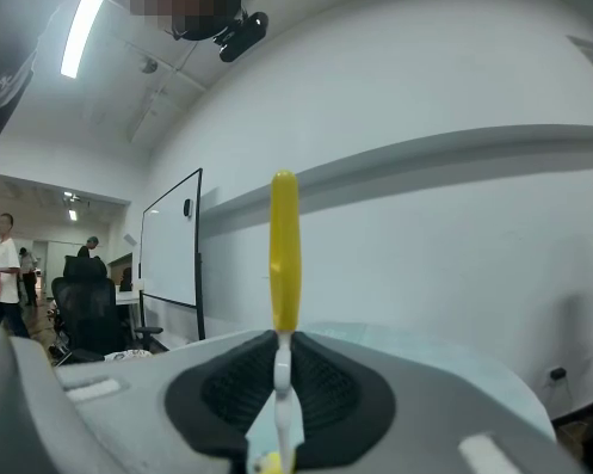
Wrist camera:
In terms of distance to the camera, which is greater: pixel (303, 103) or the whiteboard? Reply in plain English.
Given pixel (303, 103) and the whiteboard, the farther one from the lens is the whiteboard.
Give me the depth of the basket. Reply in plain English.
This photo doesn't show any basket.
